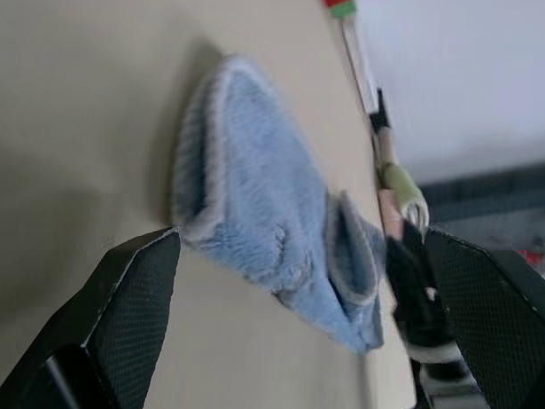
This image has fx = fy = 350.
Find the depth of the towel at <253, 216>. 13.6 centimeters.
The spot at <253, 77> or the spot at <133, 205>, farther from camera? The spot at <253, 77>.
How far away from the viewer does the spot at <516, 403> sit? 6.4 centimeters.
